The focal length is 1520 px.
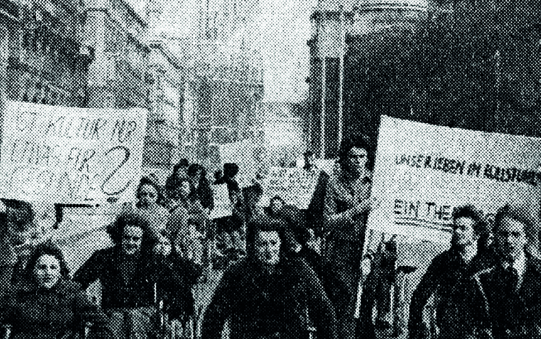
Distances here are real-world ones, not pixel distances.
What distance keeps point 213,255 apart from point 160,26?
29.8 m

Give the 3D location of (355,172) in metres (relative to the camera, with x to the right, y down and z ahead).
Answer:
(0.66, 0.02, 11.88)

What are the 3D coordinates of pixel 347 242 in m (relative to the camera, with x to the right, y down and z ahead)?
(0.57, 0.55, 11.30)

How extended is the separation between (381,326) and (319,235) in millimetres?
3286

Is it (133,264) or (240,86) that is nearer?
(133,264)

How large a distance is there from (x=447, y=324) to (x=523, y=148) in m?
1.11

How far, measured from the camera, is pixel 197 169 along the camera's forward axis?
1486cm

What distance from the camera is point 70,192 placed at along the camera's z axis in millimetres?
10377

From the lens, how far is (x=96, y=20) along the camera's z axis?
4969cm

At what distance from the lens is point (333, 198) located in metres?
11.6

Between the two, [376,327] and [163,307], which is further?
[376,327]

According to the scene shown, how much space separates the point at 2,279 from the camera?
27.6 feet

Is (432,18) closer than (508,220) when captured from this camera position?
No

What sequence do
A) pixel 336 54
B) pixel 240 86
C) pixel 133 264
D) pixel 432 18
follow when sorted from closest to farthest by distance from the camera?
pixel 133 264, pixel 432 18, pixel 336 54, pixel 240 86

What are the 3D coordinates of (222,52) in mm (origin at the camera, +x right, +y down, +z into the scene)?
(-1483, -3642, 47416)

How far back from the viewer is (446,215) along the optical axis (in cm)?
859

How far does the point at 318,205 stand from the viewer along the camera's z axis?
1159 centimetres

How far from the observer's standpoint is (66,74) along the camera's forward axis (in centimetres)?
4375

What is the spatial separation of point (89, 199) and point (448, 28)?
25.3 metres

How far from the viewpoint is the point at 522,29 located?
3148cm

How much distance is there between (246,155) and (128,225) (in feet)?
51.3

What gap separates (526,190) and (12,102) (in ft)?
11.9

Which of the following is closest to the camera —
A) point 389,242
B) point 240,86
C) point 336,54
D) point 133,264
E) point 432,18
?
point 133,264
